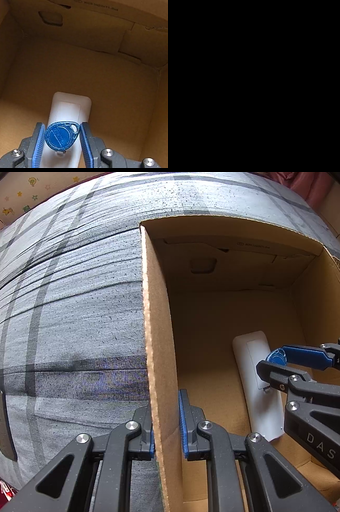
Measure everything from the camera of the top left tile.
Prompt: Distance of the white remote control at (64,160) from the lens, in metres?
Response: 0.141 metres

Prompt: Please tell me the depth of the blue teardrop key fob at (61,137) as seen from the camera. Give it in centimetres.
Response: 11.4 centimetres

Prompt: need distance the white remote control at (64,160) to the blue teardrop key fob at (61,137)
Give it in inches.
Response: 1.9 inches

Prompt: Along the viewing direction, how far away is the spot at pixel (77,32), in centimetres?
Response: 16.0 centimetres

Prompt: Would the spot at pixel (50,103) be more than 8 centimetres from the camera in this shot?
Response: yep

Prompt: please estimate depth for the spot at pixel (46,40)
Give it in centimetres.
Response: 18.7 centimetres

